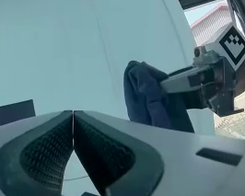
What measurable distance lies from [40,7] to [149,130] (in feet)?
4.437

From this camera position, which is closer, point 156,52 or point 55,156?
point 55,156

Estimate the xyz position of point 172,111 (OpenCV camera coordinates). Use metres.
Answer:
(0.093, 0.028, 0.283)

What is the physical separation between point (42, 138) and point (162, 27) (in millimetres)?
1010

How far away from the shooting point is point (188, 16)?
37.49 inches

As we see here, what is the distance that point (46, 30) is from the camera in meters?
0.936

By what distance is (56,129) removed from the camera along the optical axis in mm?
90

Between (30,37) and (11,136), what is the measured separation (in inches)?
49.94

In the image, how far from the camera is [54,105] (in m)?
1.029

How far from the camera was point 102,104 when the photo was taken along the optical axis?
0.987 metres

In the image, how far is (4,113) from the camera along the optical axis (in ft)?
1.487

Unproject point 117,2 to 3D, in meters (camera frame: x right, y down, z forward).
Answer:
(0.008, -0.680, 0.874)

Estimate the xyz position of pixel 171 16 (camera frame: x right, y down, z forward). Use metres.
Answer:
(0.376, -0.516, 0.887)

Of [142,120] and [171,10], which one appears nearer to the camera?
[142,120]

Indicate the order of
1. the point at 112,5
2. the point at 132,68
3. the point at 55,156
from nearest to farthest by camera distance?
the point at 55,156
the point at 132,68
the point at 112,5

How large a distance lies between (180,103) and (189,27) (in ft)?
2.781

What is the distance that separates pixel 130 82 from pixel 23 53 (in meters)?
1.186

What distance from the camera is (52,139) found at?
8.6 centimetres

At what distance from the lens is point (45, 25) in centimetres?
93.1

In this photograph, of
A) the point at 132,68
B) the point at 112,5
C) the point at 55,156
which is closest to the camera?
the point at 55,156

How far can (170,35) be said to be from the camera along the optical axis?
0.908m

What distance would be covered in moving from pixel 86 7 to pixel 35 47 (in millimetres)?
573

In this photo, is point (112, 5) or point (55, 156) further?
point (112, 5)
